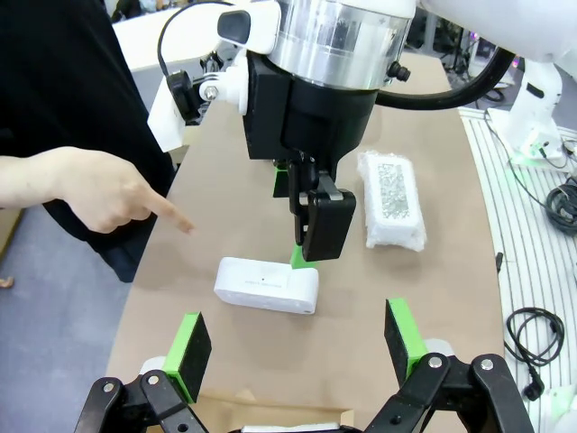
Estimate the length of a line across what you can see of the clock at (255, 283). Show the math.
True size ≈ 13.3 cm
Opposite edges: (217, 278), (317, 292)
Size in the image = √((317 - 217)² + (292 - 278)²) = 101 px
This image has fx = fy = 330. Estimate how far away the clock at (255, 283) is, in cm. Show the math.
Distance = focal length · true size / size in the image = 330 · 13.3 / 101 = 43.5 cm
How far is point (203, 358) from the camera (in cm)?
12.7
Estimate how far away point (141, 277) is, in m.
0.506
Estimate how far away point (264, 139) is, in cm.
21.0
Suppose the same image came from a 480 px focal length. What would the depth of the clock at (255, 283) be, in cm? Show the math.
Distance = focal length · true size / size in the image = 480 · 13.3 / 101 = 63.2 cm
